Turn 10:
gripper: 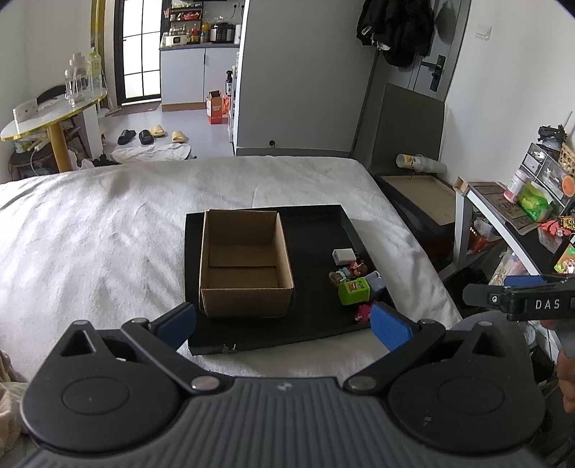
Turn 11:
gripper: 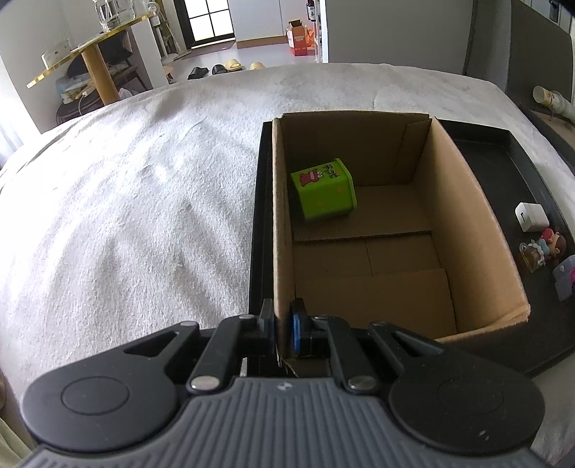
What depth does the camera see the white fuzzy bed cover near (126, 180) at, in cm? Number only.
36.2
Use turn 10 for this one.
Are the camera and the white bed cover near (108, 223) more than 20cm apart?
yep
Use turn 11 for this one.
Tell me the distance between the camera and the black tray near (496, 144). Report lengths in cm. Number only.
30.8
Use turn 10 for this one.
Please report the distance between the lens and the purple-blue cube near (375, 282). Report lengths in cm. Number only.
51.3
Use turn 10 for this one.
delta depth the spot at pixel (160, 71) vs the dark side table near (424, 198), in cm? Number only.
123.3
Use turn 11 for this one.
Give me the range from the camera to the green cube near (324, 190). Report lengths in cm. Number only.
21.1
